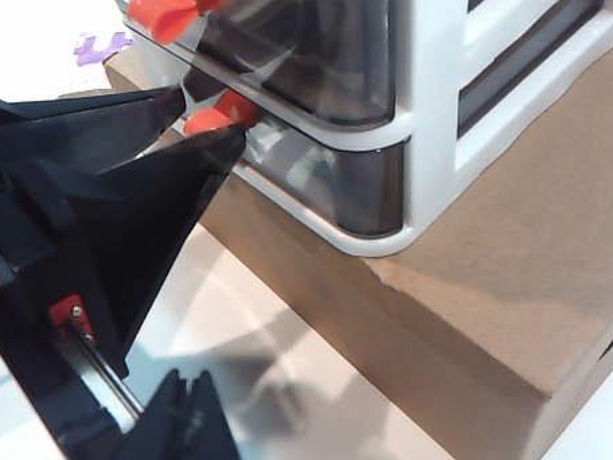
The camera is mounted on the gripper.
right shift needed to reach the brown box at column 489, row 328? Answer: Yes.
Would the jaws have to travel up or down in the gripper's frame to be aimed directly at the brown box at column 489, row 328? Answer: down
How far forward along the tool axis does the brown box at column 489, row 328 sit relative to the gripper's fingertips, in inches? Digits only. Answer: 2.4
